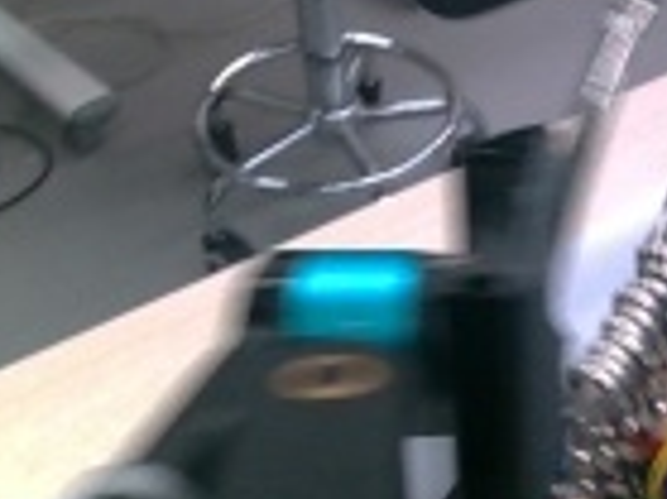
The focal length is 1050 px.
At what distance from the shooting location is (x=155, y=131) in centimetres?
149.5

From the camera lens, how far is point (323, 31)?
121.1 centimetres

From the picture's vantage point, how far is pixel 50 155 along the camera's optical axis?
147.4 centimetres

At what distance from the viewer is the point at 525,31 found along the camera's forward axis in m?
1.617

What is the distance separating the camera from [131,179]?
142.5 cm

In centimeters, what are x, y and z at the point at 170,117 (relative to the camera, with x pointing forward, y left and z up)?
(151.6, 21.2, 18.3)

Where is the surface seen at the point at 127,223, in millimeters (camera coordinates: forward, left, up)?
(1363, 239, 34)

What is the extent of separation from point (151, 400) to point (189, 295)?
0.173ft

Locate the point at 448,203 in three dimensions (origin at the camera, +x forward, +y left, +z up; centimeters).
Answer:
(40.1, -4.5, 1.8)

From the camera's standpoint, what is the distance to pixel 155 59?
162.9 cm

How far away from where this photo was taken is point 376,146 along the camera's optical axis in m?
1.370

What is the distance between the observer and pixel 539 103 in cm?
147.7

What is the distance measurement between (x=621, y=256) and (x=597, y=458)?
0.594 ft

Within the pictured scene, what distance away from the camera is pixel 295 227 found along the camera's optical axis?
130.3 centimetres
